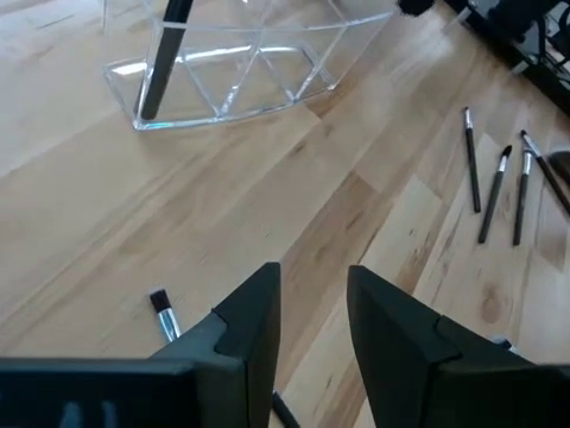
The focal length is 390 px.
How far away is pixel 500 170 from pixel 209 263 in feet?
1.060

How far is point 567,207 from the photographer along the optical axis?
418mm

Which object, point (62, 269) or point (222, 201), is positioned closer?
point (62, 269)

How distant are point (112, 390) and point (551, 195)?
495 millimetres

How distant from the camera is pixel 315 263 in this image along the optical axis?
24.5 cm

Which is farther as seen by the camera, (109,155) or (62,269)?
(109,155)

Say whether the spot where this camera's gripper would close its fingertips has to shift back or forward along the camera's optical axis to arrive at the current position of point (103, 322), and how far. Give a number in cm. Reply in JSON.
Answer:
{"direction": "forward", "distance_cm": 6.9}

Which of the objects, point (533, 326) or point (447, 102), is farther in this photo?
point (447, 102)

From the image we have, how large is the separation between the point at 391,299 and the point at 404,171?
262mm

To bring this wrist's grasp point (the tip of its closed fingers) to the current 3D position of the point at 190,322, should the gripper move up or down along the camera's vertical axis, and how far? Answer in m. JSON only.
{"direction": "down", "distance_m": 0.035}

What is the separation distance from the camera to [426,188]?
0.330m

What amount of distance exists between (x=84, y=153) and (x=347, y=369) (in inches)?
7.55

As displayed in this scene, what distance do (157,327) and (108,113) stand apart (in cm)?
13.1

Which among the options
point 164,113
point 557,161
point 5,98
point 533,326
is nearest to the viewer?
point 5,98

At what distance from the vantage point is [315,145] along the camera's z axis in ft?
0.965

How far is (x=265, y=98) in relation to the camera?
0.965 ft

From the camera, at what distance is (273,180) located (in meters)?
0.261

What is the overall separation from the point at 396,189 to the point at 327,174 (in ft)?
0.213

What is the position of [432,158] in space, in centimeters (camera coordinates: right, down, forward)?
(13.6, -5.1, 35.4)

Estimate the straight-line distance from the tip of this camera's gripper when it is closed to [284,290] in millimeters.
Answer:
121

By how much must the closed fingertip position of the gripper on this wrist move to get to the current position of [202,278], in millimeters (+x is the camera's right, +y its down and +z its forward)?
(-55, 15, 100)

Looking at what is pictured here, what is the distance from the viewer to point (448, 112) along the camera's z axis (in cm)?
40.3

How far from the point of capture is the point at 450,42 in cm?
48.5

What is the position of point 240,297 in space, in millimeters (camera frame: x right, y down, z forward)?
(-9, 18, 81)

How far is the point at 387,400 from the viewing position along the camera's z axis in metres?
0.078

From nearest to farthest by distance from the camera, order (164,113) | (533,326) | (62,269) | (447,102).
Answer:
(62,269) → (164,113) → (533,326) → (447,102)

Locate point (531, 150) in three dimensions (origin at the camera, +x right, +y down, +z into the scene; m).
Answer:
(0.287, -0.074, 0.443)
